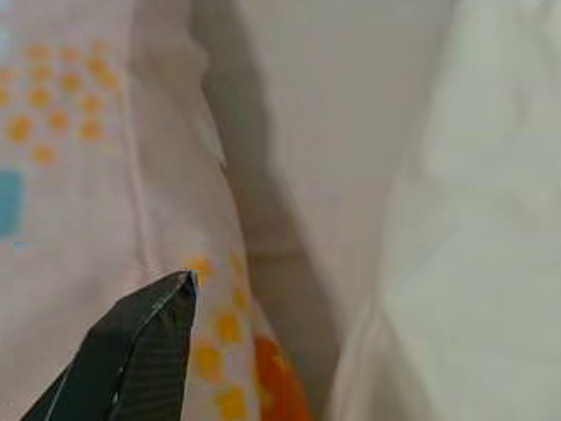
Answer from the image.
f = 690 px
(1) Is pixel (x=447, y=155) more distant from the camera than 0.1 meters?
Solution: Yes.
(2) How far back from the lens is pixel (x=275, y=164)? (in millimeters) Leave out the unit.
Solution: 349
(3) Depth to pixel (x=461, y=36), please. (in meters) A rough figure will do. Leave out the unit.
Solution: 0.25
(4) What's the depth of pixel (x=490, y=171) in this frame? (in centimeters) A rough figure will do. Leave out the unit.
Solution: 21
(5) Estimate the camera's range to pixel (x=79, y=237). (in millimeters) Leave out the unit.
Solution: 212
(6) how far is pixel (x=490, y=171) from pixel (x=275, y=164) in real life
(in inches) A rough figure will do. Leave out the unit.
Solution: 6
